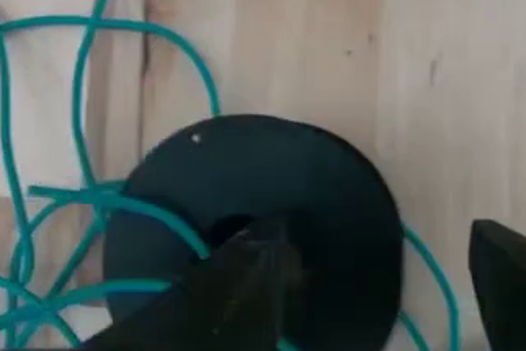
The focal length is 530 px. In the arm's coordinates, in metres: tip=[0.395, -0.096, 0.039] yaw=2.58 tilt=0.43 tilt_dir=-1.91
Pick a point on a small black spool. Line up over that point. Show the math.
Small black spool: pixel (247, 168)
Spot straight below the gripper: (382, 227)
Gap right in the image: about -0.034 m
Gap up in the image: about 0.014 m
Image right, in the arm's axes = (cos(yaw), sin(yaw)) = (cos(2.58), sin(2.58)) = (-0.846, 0.533)
Image up, in the arm's axes = (-sin(yaw), cos(yaw)) = (-0.533, -0.846)
Move = gap right * image right + gap up * image up = -0.034 * (-0.846, 0.533) + 0.014 * (-0.533, -0.846) = (0.021, -0.030) m
Goal = tip + move = (0.395, -0.096) + (0.021, -0.030) = (0.416, -0.126) m
Length of the move = sqrt(0.021^2 + (-0.030)^2) = 0.037 m
Already lined up (within 0.02 m)? 0.037 >= 0.02, so no
